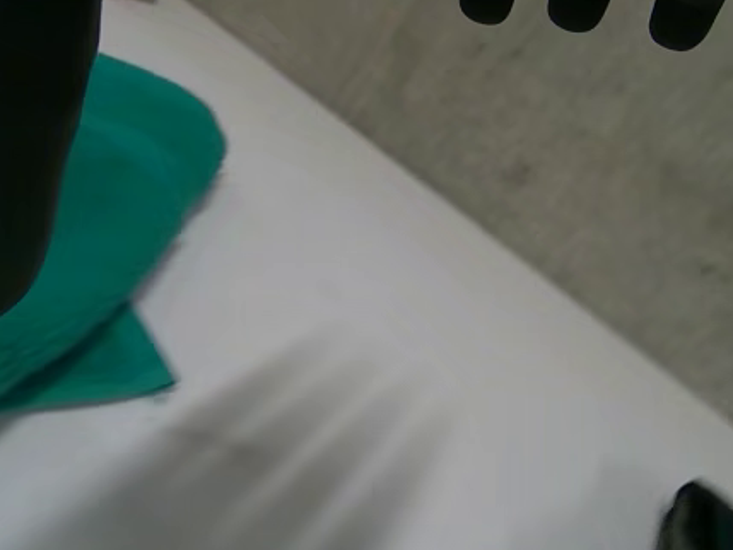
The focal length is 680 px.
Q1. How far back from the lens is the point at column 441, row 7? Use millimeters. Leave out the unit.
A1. 697

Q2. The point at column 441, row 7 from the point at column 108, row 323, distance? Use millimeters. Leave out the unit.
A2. 543

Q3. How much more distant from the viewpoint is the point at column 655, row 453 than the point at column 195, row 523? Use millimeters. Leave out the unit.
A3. 264

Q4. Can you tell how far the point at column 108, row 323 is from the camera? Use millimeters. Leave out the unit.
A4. 287

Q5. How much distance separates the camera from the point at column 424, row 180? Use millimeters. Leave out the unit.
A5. 745

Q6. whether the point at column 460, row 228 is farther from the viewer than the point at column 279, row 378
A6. Yes

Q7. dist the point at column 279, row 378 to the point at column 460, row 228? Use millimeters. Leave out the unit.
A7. 394

